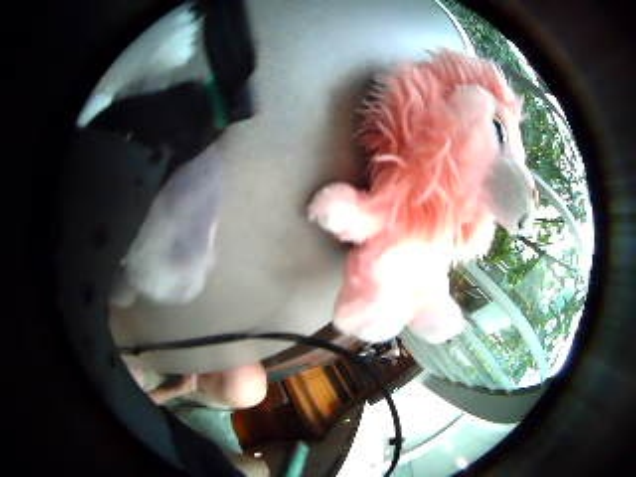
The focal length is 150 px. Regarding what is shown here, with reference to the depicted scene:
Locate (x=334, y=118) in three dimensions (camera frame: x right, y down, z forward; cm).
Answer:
(0.7, -6.5, 7.4)

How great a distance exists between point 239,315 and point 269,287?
1.99 inches

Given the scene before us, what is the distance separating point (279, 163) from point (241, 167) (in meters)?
0.02

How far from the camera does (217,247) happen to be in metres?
0.08

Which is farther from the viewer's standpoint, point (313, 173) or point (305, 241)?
point (305, 241)

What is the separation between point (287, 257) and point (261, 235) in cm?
3.0

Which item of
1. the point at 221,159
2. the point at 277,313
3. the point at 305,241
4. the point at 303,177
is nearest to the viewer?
the point at 221,159

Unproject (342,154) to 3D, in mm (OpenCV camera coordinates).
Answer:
(13, -48, 88)

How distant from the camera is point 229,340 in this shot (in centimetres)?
13.9

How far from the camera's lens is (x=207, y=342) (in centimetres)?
12.5

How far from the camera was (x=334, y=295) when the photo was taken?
17.8cm

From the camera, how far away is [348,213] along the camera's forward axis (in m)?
0.08

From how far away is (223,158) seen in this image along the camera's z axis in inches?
2.46

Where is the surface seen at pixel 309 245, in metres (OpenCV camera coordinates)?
(-0.011, 0.012, 0.118)

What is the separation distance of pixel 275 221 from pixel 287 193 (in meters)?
0.02

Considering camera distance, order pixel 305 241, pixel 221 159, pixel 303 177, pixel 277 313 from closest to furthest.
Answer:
pixel 221 159, pixel 303 177, pixel 305 241, pixel 277 313

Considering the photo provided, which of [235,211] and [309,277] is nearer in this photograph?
[235,211]

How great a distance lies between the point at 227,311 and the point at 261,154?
137 millimetres

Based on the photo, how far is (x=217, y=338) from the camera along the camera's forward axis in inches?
5.10

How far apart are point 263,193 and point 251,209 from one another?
0.47 inches

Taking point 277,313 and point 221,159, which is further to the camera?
point 277,313

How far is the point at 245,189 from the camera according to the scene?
75mm

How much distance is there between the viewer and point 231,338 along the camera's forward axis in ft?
0.46
